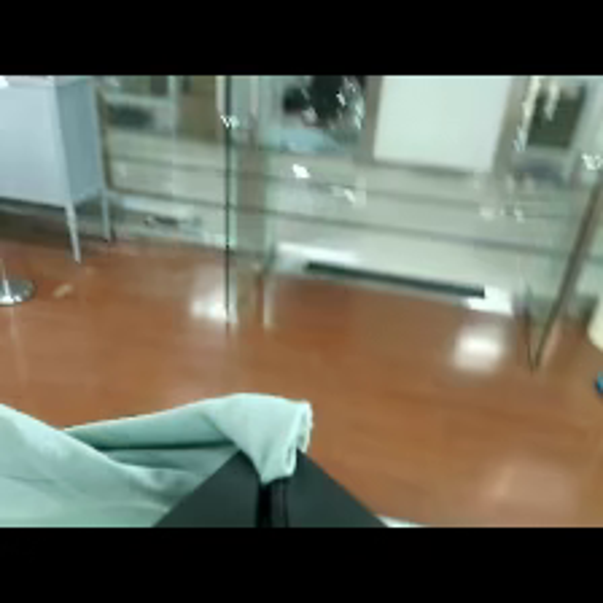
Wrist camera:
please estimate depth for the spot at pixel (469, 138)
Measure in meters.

1.047 m

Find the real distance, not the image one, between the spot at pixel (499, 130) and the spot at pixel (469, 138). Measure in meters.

0.047 m

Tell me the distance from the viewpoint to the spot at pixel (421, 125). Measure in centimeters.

105.6 cm

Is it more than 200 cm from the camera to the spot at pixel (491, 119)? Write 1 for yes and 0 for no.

0

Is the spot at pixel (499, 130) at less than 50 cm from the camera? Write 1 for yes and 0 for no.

0

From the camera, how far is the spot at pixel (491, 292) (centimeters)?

121.0 cm

